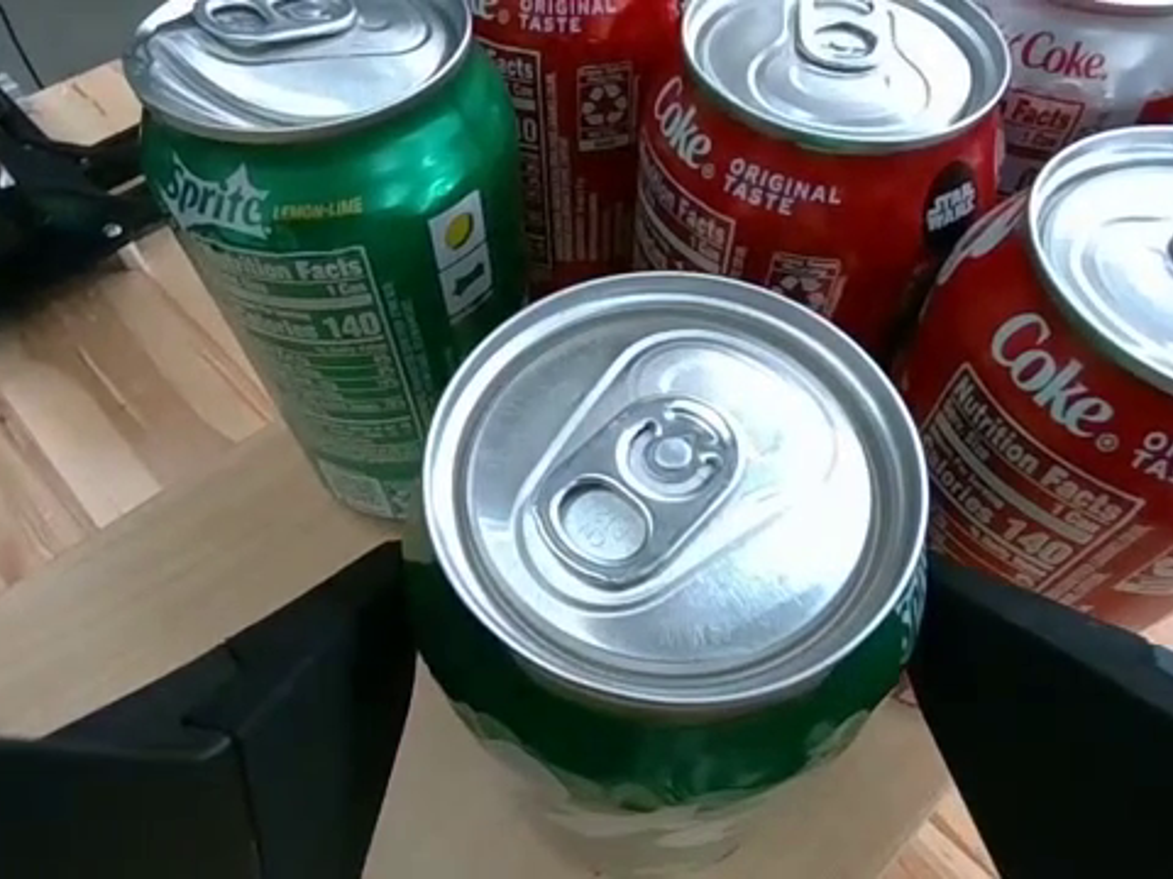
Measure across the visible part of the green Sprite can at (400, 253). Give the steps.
Real size ≈ 6.0 cm
Edge pixels: (193, 268), (525, 245)
Apparent size = sqrt((525 - 193)^2 + (268 - 245)^2) = 333 px
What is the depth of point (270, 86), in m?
0.119
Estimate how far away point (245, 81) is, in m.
0.118
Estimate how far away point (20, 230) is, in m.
0.427
